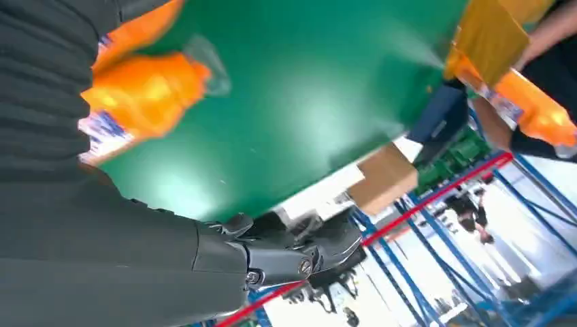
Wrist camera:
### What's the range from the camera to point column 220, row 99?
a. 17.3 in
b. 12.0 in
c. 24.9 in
a. 17.3 in

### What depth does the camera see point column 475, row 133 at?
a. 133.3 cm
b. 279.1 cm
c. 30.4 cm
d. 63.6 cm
b. 279.1 cm

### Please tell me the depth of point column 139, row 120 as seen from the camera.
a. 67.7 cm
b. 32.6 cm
b. 32.6 cm

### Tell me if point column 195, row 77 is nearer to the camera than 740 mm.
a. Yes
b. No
a. Yes

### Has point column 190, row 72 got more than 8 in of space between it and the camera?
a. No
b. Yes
b. Yes

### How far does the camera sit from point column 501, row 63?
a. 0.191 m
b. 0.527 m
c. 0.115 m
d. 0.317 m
b. 0.527 m

